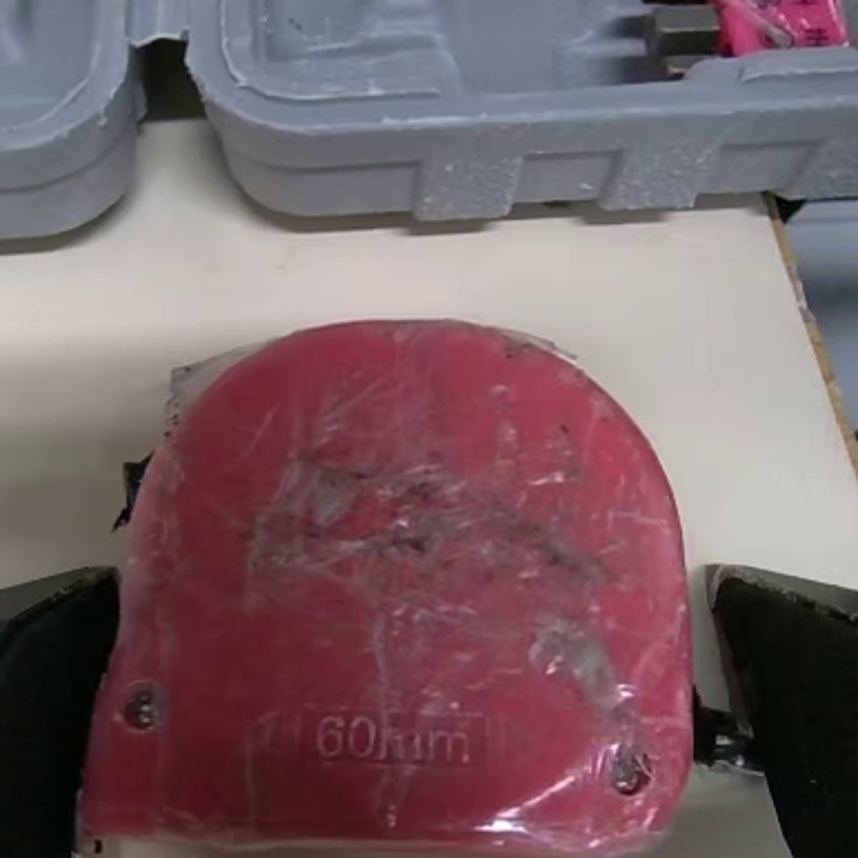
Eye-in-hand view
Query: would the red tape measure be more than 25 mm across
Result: yes
